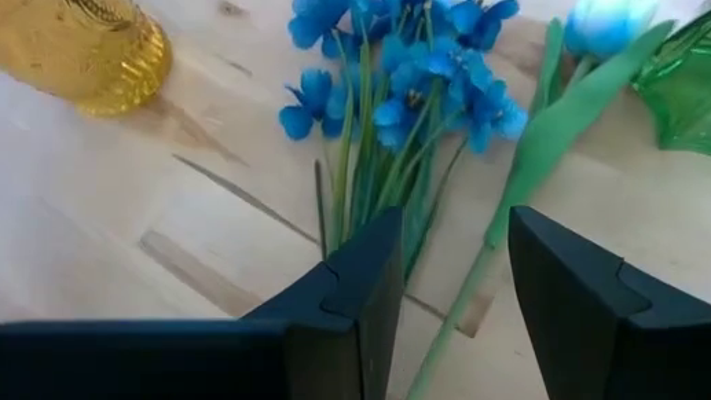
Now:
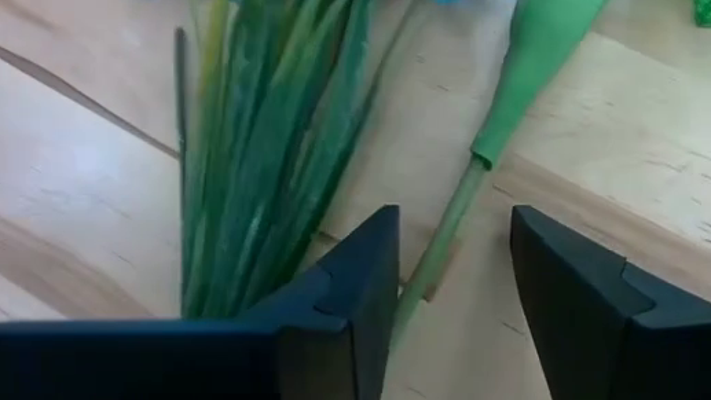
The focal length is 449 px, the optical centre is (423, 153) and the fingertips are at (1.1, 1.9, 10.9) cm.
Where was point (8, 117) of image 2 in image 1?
[221, 218]
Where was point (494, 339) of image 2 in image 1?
[511, 365]
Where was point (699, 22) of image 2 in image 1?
[661, 147]
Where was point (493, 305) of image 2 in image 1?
[514, 342]
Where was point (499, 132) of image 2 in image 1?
[500, 225]
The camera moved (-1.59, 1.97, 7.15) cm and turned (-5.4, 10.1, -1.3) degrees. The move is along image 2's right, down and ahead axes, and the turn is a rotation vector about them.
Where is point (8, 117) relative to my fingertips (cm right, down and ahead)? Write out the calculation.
Match in image 1: (221, 218)
Lens distortion: small
Corrected for the turn = (221, 218) rotated by (5.4, -10.1, 1.3) degrees = (118, 174)
Parallax in x = 118 - 8 = 110 px
Pixels from centre = 118 - 423 = -305 px
Depth = (focal length * move right - pixels from centre * move ahead) / parallax = (449 * (-1.59) - (-305) * 7.15) / 110 = (-713.91 - (-2180.75)) / 110 = 1466.84 / 110 = 13.3 cm
Right of the camera ≈ -12.5 cm
Down from the camera ≈ -1.1 cm
From the fingertips = (right, down, depth) - fingertips = (-12.5, -1.1, 13.3) - (1.1, 1.9, 10.9) = (-13.6, -3.0, 2.4) cm
Between the fingers? no
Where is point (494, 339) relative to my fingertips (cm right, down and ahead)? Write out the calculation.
Match in image 1: (511, 365)
Lens distortion: small
Corrected for the turn = (511, 365) rotated by (5.4, -10.1, 1.3) degrees = (425, 313)
Parallax in x = 425 - 494 = -69 px
Pixels from centre = 425 - 423 = 2 px
Depth = (focal length * move right - pixels from centre * move ahead) / parallax = (449 * (-1.59) - 2 * 7.15) / (-69) = (-713.91 - 14.3) / (-69) = -728.21 / (-69) = 10.6 cm
Right of the camera = (x - centre x) * depth / focal length = (494 - 423) * 10.6 / 449 = 1.7 cm
Down from the camera = (y - centre y) * depth / focal length = (339 - 153) * 10.6 / 449 = 4.4 cm
From the fingertips = (right, down, depth) - fingertips = (1.7, 4.4, 10.6) - (1.1, 1.9, 10.9) = (0.6, 2.5, -0.3) cm
Between the fingers? no
